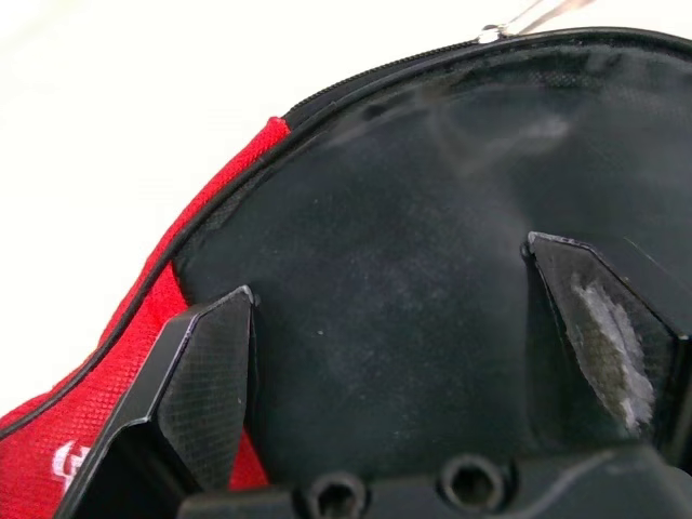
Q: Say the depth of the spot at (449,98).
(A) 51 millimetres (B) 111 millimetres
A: B
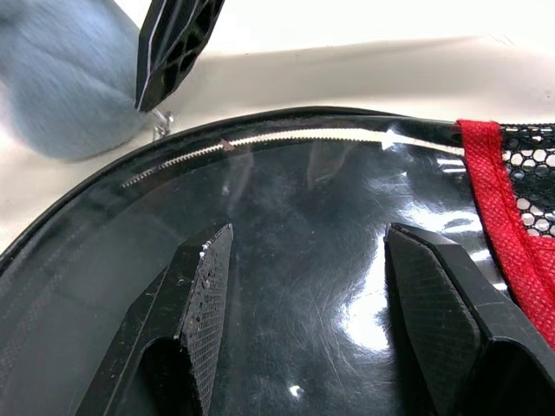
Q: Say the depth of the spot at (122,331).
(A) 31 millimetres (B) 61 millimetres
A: B
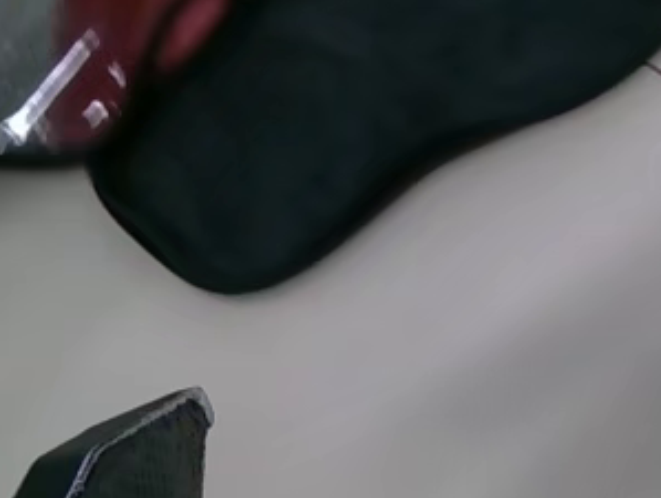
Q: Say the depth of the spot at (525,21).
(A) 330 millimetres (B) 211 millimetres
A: A
